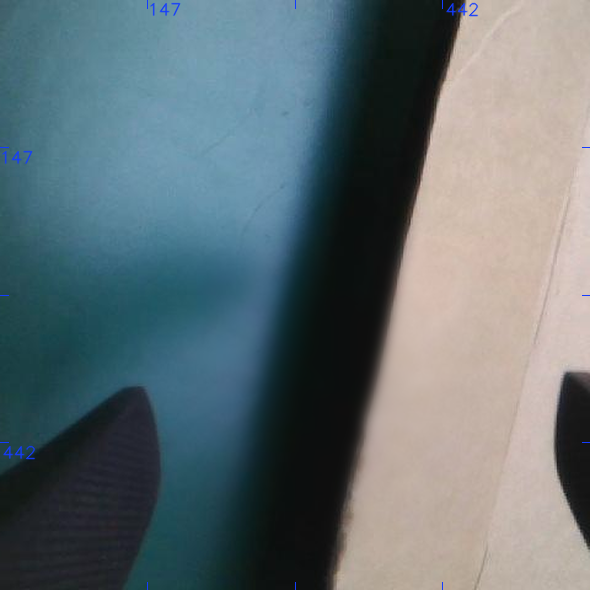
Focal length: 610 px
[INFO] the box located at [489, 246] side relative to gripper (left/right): right
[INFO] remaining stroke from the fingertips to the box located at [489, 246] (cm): 8.8
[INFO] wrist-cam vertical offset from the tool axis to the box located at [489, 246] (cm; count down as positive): -0.7
